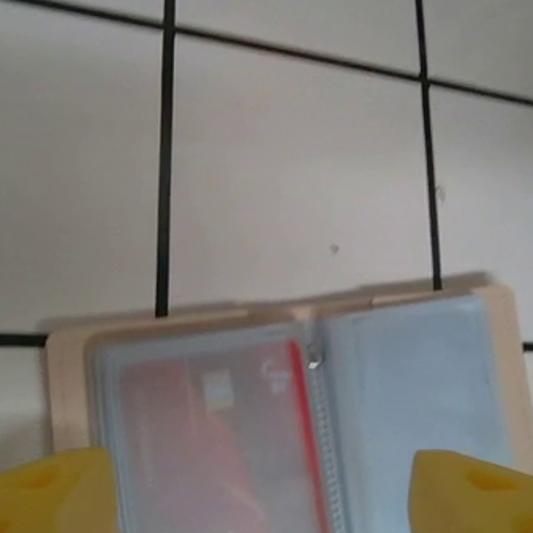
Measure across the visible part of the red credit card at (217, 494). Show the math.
Actual size ~ 5.4 cm
Opposite edges: (131, 507), (317, 480)
Size in pixels = sqrt((317 - 131)**2 + (507 - 480)**2) = 188 px
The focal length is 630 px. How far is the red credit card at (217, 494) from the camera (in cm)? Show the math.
Depth = focal length * actual size / size in pixels = 630 * 5.4 / 188 = 18.1 cm
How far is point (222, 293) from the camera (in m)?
0.19
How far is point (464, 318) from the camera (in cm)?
21.3
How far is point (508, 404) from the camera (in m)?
0.21
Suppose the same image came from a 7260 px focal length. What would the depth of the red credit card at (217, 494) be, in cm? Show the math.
Depth = focal length * actual size / size in pixels = 7260 * 5.4 / 188 = 208.5 cm
